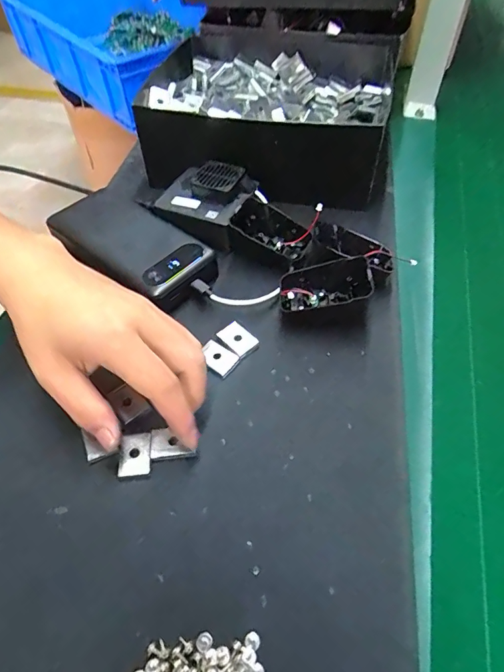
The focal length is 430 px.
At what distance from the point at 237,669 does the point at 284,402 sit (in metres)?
0.149

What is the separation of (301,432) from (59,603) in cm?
16.5

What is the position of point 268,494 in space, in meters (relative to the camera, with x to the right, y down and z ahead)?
(0.010, 0.096, 0.260)

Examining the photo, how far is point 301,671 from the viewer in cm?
20.6

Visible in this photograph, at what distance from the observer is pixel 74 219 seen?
37.8 centimetres

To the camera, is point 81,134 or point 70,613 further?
point 81,134

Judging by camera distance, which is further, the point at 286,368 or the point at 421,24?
the point at 421,24

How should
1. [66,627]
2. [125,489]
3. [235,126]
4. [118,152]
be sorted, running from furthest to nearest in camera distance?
[118,152], [235,126], [125,489], [66,627]

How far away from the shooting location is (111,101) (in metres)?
0.896

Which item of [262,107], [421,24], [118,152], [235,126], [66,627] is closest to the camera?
[66,627]

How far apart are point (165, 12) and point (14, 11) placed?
0.379 m

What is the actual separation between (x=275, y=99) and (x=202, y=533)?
0.449 m

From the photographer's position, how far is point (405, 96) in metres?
0.566

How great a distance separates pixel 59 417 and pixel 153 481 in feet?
0.267

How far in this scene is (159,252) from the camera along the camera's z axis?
35.7 cm

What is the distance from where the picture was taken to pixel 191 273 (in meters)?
0.348

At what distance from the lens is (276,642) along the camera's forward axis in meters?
0.212

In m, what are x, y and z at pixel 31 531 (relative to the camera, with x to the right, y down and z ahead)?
(-0.127, 0.113, 0.247)

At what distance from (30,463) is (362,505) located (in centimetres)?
20.7

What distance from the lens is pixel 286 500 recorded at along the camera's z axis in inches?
10.12

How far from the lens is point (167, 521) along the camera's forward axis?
0.821 feet

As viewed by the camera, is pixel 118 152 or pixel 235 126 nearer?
pixel 235 126

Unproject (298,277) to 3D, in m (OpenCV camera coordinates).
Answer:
(0.037, -0.047, 0.344)
